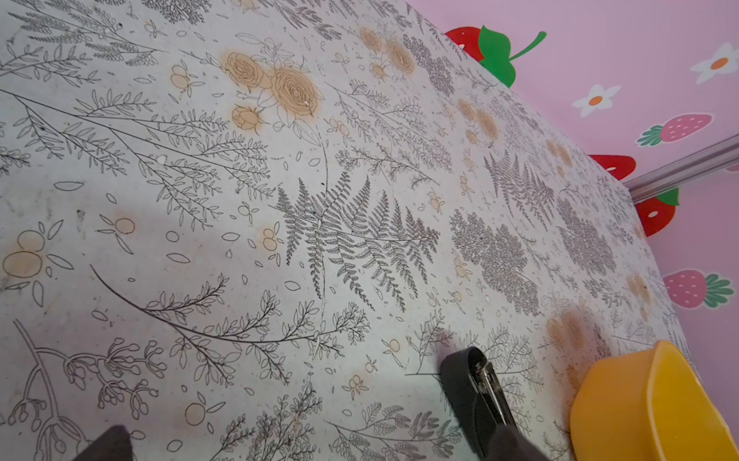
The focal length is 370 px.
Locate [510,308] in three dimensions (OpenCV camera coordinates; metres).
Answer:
(0.127, 0.069, 0.365)

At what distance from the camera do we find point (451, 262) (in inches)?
12.93

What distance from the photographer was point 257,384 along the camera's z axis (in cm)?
18.0

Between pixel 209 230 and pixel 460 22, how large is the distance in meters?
0.484

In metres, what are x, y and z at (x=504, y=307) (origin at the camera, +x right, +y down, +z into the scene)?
(0.120, 0.067, 0.359)

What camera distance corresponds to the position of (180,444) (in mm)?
149

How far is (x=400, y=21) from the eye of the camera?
44.0 centimetres

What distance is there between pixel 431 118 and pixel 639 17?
362mm

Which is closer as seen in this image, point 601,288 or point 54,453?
point 54,453

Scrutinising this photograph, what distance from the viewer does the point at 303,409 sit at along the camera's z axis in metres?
0.193

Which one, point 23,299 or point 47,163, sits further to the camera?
point 47,163

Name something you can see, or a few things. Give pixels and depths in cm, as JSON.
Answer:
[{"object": "black stapler", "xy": [469, 392], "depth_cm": 25.4}, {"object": "yellow tray", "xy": [627, 430], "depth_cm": 31.1}]

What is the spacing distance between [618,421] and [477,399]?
144 millimetres

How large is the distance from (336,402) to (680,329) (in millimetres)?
700

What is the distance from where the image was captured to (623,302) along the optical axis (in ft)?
1.824

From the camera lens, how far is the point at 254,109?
0.803ft

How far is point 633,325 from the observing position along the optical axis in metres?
0.549

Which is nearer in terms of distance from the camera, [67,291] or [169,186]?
[67,291]
